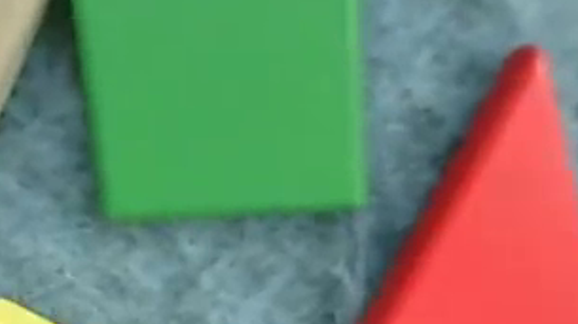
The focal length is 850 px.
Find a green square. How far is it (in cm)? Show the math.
Position in the image: (220, 48)
Edge pixels: (84, 84), (360, 69)
Size in pixels = sqrt((360 - 84)^2 + (84 - 69)^2) = 276 px
True size: about 3.5 cm
Depth = focal length * true size / size in pixels = 850 * 3.5 / 276 = 10.8 cm
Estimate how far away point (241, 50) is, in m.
0.106
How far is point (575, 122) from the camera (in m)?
0.119
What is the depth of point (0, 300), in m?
0.122
